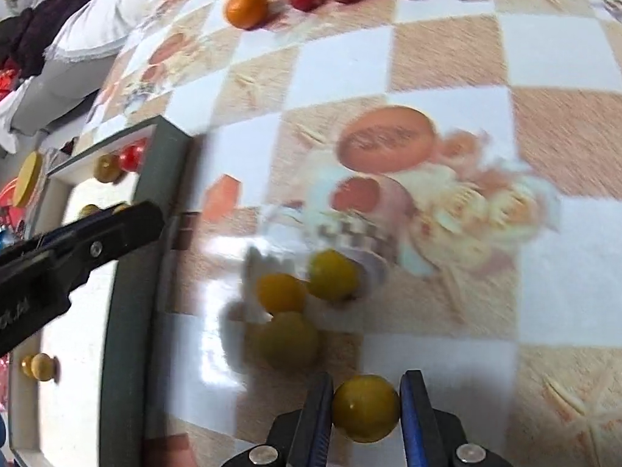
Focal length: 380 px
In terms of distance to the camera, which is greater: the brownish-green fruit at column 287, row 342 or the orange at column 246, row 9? the orange
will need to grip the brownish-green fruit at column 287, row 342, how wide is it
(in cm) Best guess: 2.6 cm.
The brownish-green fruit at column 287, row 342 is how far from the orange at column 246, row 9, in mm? The distance is about 256 mm.
